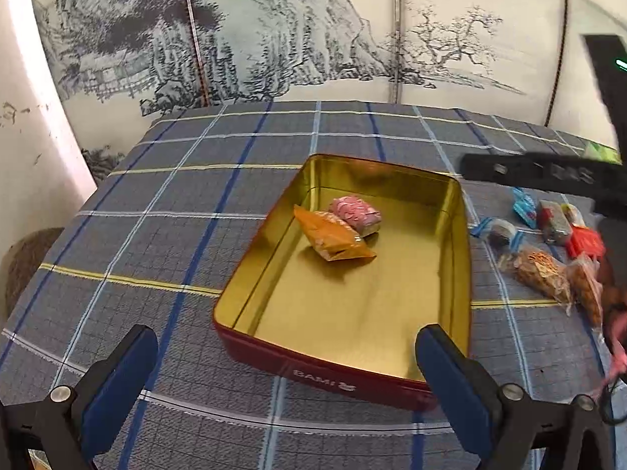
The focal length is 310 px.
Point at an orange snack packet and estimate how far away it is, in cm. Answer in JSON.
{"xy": [334, 241], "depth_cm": 27.2}
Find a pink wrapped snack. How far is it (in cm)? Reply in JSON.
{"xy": [357, 214], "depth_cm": 30.3}
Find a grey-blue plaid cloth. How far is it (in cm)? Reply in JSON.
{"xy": [189, 249], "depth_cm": 32.6}
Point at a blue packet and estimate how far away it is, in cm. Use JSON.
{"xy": [524, 206], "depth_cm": 30.4}
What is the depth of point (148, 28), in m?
0.59
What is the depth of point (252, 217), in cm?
35.5
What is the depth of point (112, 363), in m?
0.07
